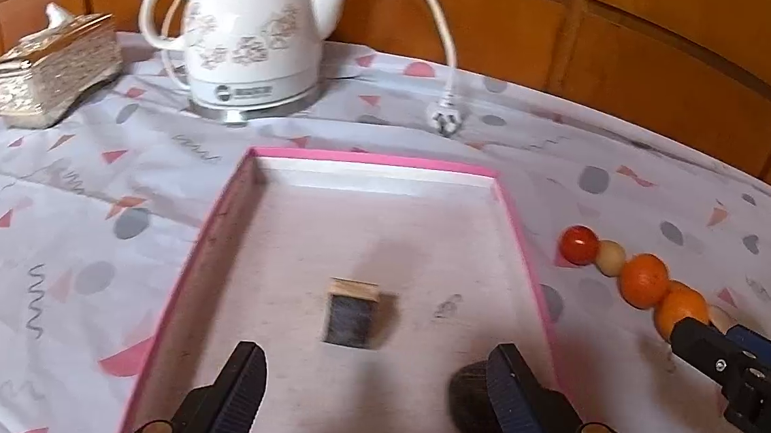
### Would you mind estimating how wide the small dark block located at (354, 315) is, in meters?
It measures about 0.023 meters.

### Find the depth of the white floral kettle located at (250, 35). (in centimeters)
Maybe 34.0 centimeters.

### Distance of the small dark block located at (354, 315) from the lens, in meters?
Somewhere near 0.194 meters.

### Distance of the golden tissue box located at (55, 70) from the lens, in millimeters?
It's roughly 365 millimeters from the lens.

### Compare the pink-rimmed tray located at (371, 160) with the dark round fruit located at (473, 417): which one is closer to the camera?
The closer one is the dark round fruit.

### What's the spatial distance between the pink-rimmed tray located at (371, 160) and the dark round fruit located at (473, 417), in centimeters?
Around 19.9 centimeters, point to point.

